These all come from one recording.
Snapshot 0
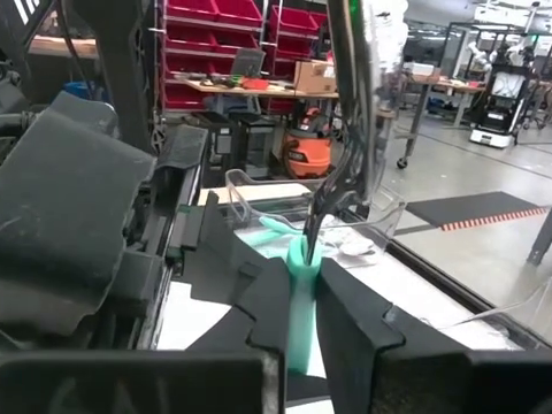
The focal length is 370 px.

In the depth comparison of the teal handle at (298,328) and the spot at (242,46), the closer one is the teal handle at (298,328).
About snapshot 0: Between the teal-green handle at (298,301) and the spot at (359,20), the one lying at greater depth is the teal-green handle at (298,301).
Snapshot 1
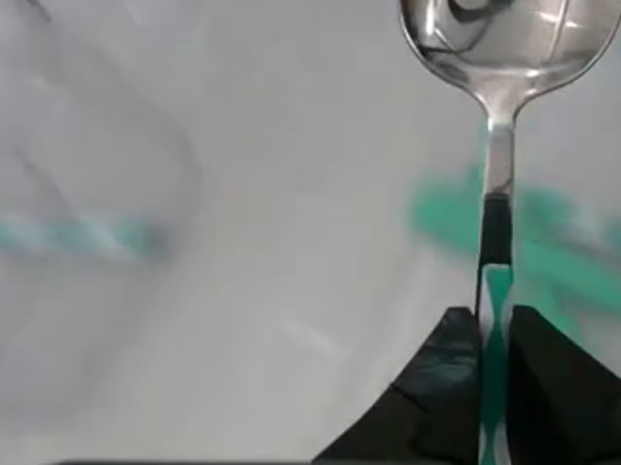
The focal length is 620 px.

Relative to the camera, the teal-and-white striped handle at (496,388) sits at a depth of 0.09 meters.
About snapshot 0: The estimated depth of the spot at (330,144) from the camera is 3.35 meters.
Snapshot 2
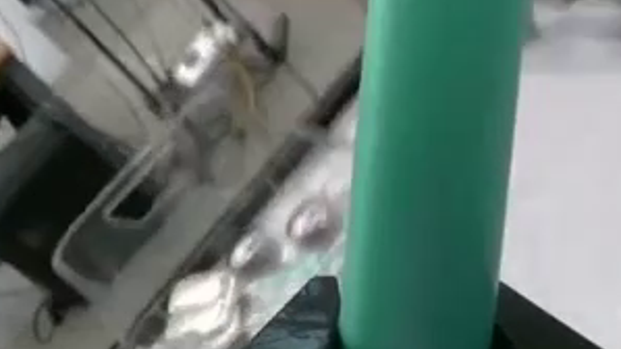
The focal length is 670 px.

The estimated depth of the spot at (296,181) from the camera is 0.55 meters.
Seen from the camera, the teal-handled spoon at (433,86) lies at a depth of 0.08 meters.
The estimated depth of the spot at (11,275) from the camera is 2.89 meters.
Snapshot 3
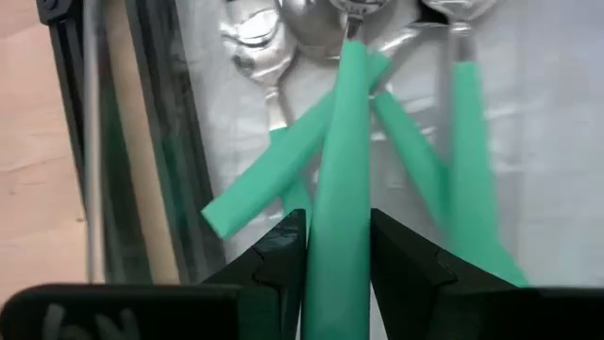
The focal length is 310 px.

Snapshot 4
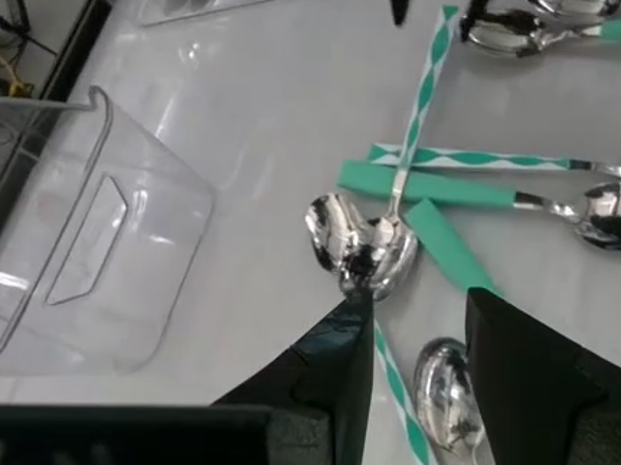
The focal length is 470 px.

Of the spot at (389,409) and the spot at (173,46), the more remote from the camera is the spot at (173,46).
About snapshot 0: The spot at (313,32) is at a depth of 4.63 meters.
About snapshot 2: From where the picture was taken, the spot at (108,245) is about 0.50 meters away.
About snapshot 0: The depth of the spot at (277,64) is 4.56 meters.
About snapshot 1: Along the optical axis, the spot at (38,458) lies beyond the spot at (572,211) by 0.06 meters.
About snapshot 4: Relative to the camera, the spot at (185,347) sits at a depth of 0.32 meters.
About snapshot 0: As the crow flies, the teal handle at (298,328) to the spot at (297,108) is 3.52 meters.
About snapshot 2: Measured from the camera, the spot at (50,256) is 2.46 meters away.
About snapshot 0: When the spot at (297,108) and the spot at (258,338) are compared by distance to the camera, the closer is the spot at (258,338).
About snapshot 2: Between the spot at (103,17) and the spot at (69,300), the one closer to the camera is the spot at (69,300).
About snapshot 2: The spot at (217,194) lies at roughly 0.55 meters from the camera.
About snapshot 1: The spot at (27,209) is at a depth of 0.30 meters.
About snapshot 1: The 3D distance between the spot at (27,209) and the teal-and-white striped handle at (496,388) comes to 0.27 meters.
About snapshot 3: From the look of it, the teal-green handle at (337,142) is 0.11 meters from the camera.
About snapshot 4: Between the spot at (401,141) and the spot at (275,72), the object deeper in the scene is the spot at (275,72).
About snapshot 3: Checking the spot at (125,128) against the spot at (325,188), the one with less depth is the spot at (325,188).
